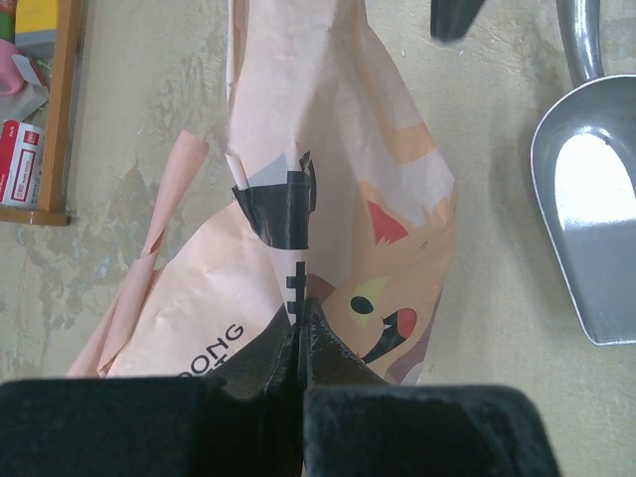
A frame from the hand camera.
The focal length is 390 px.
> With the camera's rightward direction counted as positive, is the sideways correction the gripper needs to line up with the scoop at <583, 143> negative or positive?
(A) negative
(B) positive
(B) positive
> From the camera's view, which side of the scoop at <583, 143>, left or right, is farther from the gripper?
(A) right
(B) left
(A) right
